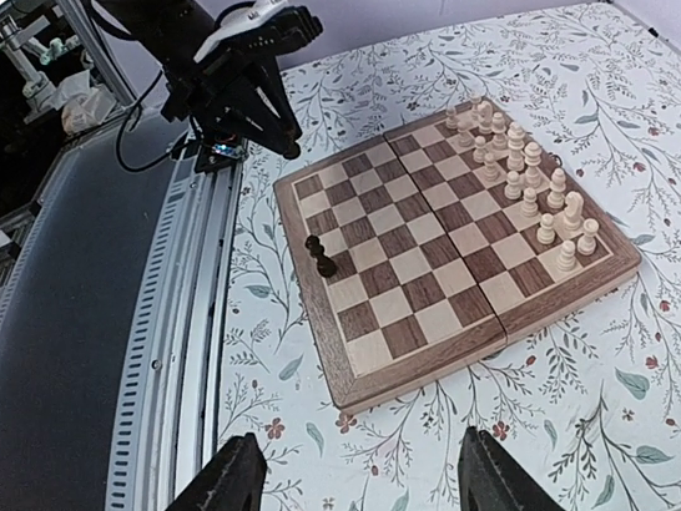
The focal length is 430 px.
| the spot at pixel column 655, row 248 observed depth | 324 millimetres |
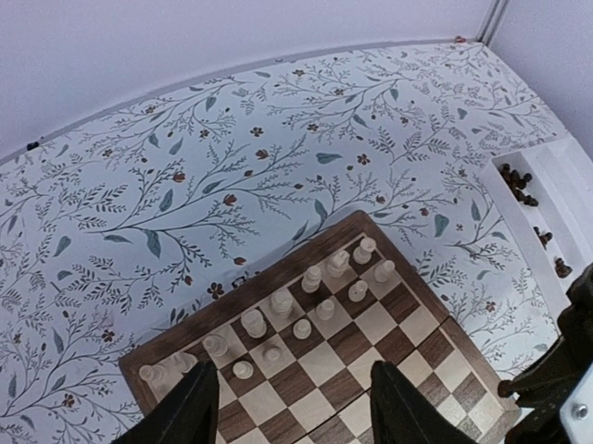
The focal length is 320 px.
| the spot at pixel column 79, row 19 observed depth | 301 millimetres |
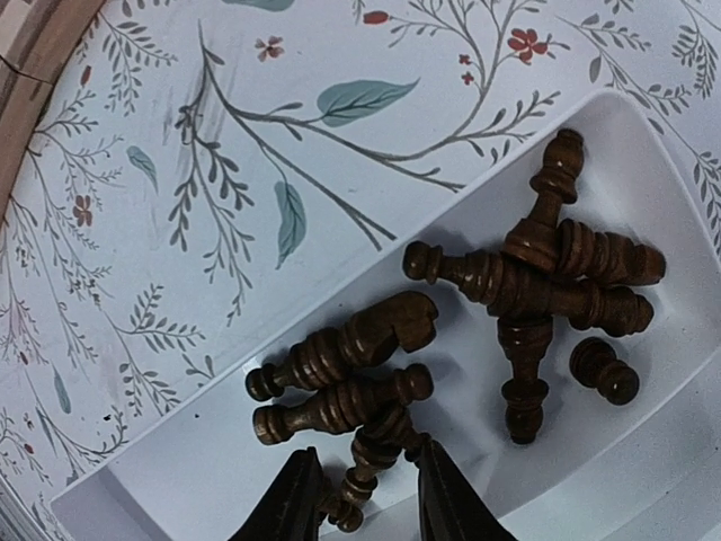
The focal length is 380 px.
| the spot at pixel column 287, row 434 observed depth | 114 millimetres |
